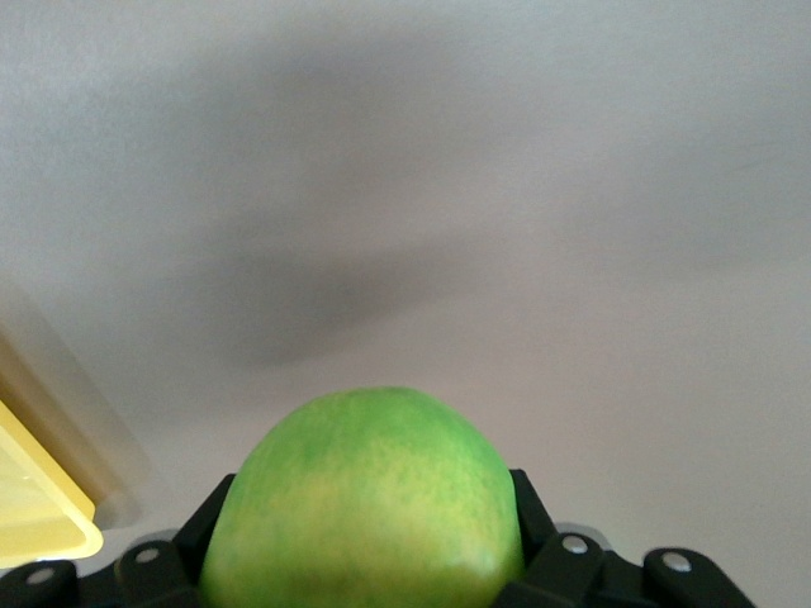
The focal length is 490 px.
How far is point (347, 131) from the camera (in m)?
0.266
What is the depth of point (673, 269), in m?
0.303
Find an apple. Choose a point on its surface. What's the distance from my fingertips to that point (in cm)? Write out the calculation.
Where the fingertips would meet: pixel (376, 484), depth ≈ 16.4 cm
Apple: pixel (373, 499), depth ≈ 9.9 cm
Ahead = object depth - fingertip depth = 9.9 - 16.4 = -6.5 cm
Right of the fingertips ≈ 0.4 cm
Down from the fingertips ≈ -2.1 cm
Straight-line distance = sqrt(ahead^2 + right^2 + down^2) = sqrt((-6.5)^2 + 0.4^2 + (-2.1)^2) = 6.8 cm
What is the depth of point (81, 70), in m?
0.255
